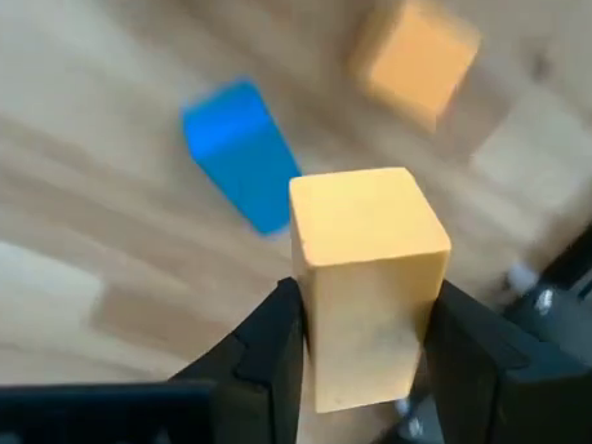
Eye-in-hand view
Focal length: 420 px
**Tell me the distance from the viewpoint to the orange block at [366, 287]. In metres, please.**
Somewhere near 0.082 m.

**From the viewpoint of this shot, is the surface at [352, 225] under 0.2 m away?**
yes

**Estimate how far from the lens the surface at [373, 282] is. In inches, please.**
I'd estimate 3.2 in.

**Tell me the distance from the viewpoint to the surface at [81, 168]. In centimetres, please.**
Its depth is about 17.5 cm.

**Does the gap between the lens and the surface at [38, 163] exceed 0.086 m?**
yes

